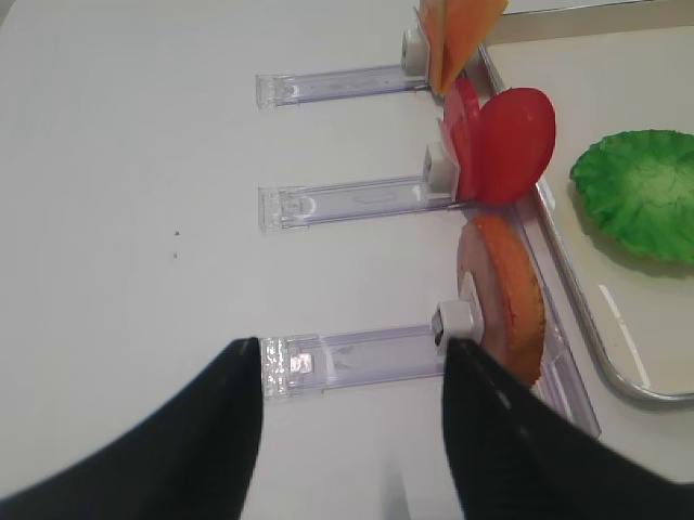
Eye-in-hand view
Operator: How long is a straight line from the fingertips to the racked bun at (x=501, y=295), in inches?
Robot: About 5.6 in
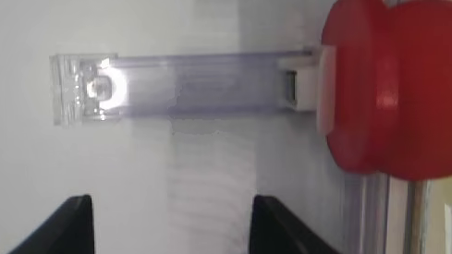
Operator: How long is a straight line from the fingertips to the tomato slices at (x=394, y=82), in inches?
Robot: About 4.2 in
